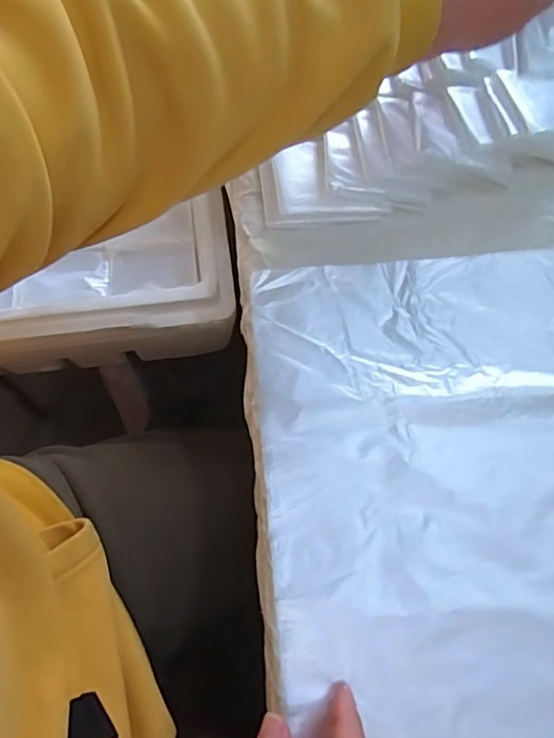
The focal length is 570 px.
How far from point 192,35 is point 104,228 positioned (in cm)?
10.1

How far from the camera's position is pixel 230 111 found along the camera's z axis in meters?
0.26

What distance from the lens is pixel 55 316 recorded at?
447 millimetres

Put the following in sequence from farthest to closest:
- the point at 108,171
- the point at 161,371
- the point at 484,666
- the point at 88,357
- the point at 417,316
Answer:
the point at 161,371 → the point at 88,357 → the point at 417,316 → the point at 484,666 → the point at 108,171

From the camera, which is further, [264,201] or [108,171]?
[264,201]

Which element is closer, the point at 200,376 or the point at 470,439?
the point at 470,439

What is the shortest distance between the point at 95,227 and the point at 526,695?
1.162 ft

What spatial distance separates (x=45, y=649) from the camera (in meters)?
0.28

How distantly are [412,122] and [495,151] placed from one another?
0.06 m

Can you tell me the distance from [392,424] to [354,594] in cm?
10.7

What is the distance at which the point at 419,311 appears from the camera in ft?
1.33

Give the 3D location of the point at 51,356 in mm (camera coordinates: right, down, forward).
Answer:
(-203, -12, 499)

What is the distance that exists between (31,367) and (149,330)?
0.14m

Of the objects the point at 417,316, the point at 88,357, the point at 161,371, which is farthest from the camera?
the point at 161,371

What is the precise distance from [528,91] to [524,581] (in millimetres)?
342

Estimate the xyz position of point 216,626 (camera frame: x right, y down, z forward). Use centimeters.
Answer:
(-4.8, 19.7, 44.8)

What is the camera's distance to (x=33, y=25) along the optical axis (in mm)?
189

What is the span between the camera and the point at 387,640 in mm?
353

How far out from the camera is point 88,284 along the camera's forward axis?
501mm

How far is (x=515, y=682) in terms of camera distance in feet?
1.15

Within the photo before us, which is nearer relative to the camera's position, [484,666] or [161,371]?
[484,666]

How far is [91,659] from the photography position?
344 millimetres

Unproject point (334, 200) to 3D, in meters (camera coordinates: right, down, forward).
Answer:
(0.039, -0.120, 0.402)
